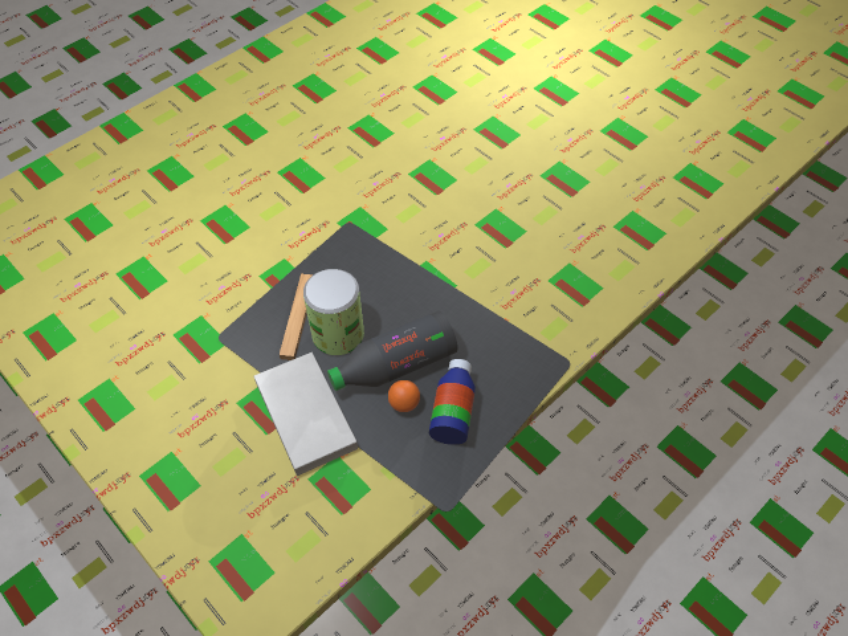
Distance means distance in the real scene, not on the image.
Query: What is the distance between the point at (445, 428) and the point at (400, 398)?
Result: 75 mm
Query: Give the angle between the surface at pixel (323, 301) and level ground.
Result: 1 deg
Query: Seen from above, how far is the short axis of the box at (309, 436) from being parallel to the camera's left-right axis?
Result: 26 deg
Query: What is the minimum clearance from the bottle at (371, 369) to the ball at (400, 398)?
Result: 7 mm
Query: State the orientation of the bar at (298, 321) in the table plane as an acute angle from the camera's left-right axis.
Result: 83 deg
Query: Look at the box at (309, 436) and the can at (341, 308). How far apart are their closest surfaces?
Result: 16 mm
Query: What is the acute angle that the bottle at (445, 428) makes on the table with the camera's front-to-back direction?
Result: 11 deg
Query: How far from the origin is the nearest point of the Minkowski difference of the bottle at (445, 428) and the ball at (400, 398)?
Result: 21 mm
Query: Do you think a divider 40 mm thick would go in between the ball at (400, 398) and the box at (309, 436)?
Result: yes
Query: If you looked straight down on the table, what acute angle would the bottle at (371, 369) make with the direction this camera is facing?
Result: 64 deg
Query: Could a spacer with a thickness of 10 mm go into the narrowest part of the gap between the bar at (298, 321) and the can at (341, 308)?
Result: yes
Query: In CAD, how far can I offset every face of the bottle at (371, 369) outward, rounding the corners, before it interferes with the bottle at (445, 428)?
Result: 12 mm
